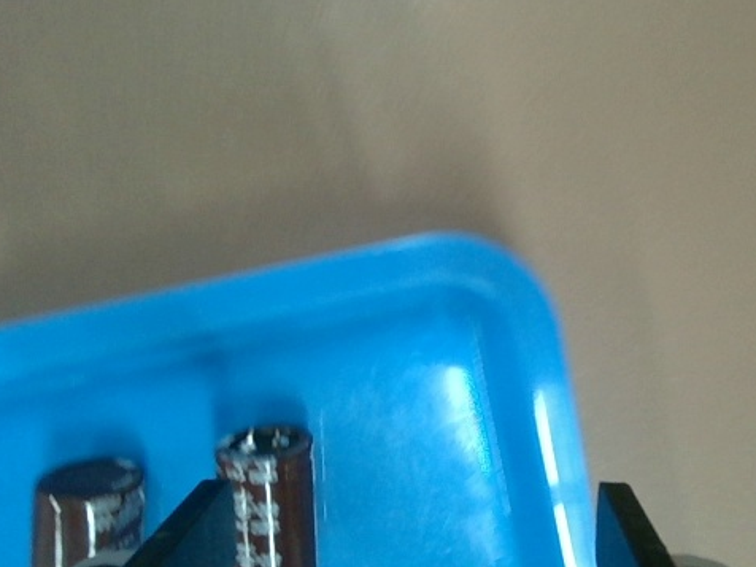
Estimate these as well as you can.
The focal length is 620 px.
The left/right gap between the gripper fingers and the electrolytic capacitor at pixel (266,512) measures 4 centimeters to the left.
